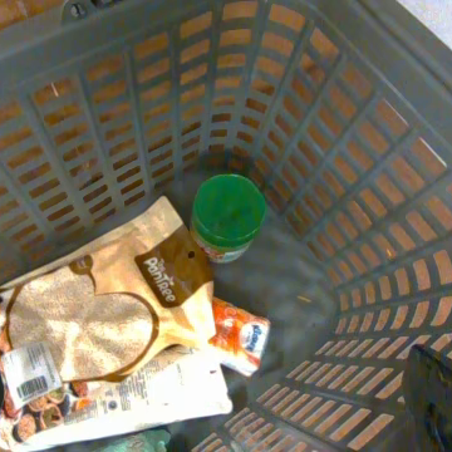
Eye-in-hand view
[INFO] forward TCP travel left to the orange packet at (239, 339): 0.227 metres
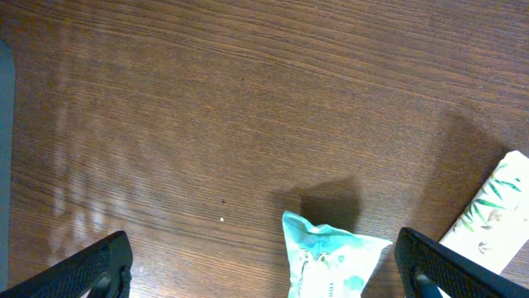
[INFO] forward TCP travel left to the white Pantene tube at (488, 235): 0.068 metres
